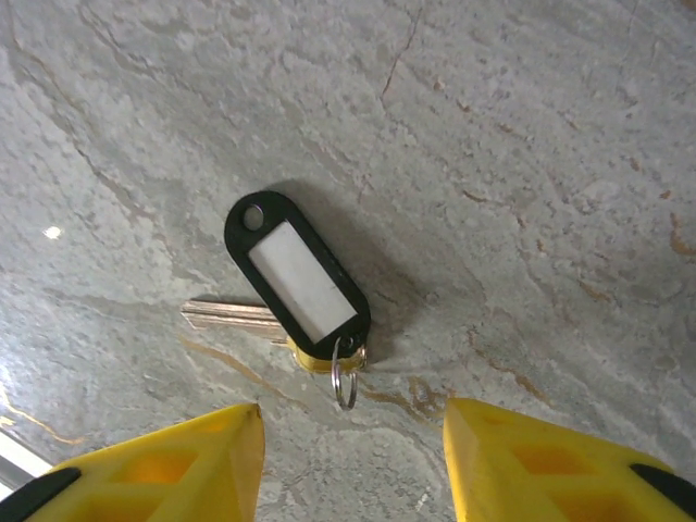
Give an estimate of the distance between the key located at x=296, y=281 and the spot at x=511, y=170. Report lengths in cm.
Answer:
5.9 cm
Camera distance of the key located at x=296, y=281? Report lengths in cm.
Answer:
11.2 cm
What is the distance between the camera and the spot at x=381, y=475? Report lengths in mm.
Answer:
116 mm
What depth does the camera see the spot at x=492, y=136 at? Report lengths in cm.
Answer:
9.7 cm
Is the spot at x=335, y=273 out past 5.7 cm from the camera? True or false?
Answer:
true
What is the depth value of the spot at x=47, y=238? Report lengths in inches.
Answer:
4.9 in
